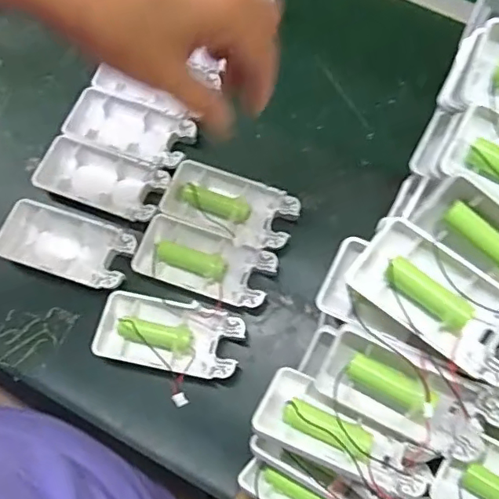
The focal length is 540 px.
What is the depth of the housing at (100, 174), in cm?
39.2
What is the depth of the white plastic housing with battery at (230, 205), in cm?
38.4
